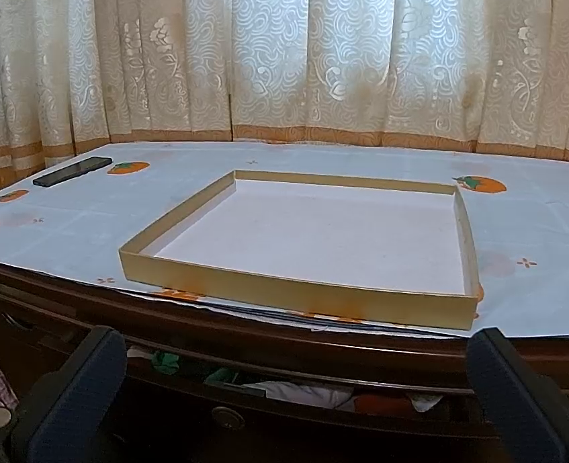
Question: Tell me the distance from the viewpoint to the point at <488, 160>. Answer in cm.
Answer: 69.2

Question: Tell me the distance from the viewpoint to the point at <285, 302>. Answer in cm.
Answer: 31.3

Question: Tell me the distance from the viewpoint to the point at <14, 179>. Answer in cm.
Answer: 101.9

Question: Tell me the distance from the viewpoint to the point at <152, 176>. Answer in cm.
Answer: 67.3

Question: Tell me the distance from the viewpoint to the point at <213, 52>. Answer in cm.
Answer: 78.6

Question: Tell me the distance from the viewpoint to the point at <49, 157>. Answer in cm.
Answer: 95.8

